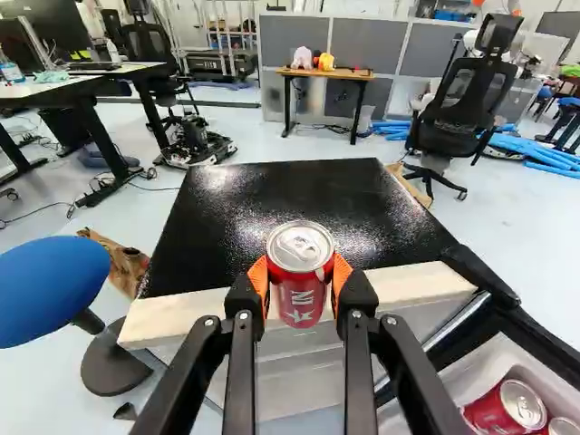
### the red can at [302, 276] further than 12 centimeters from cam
Yes.

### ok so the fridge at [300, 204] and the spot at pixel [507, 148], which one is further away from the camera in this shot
When the fridge at [300, 204] and the spot at pixel [507, 148] are compared by camera distance, the farther is the spot at pixel [507, 148].

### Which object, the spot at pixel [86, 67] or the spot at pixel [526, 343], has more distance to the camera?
Between the spot at pixel [86, 67] and the spot at pixel [526, 343], the greater distance from the camera belongs to the spot at pixel [86, 67].

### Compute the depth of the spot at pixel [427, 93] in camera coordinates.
In this image, the depth of the spot at pixel [427, 93] is roughly 221.4 centimeters.

